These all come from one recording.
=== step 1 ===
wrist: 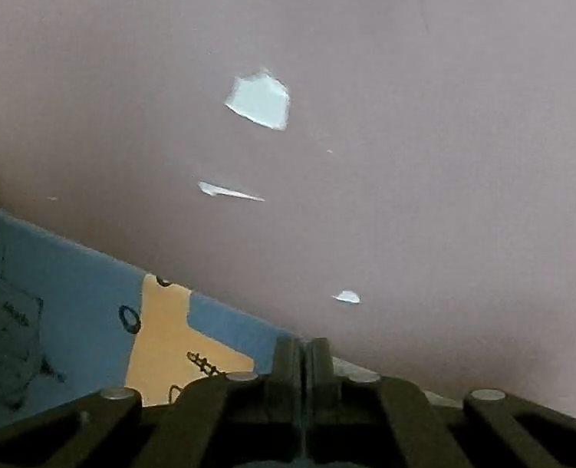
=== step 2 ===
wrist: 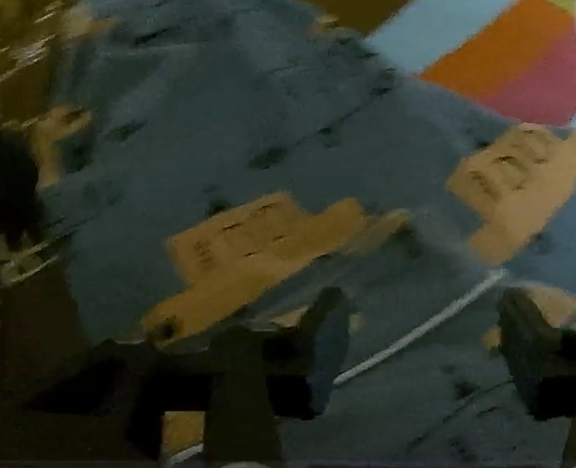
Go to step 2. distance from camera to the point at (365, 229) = 23cm.
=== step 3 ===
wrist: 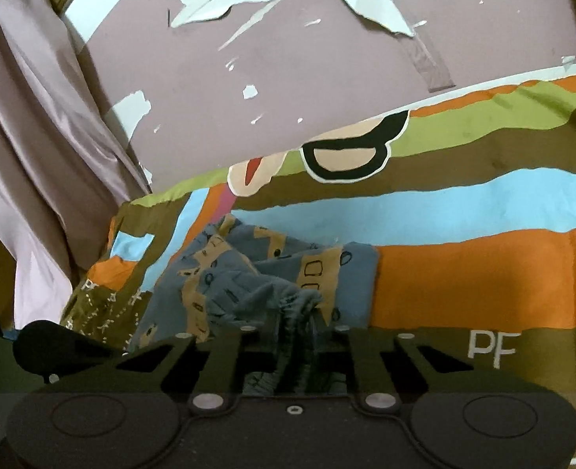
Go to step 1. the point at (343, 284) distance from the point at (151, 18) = 15cm.
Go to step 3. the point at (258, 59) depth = 40cm.
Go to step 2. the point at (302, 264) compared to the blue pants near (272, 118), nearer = The point at (302, 264).
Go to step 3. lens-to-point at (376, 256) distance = 20cm.
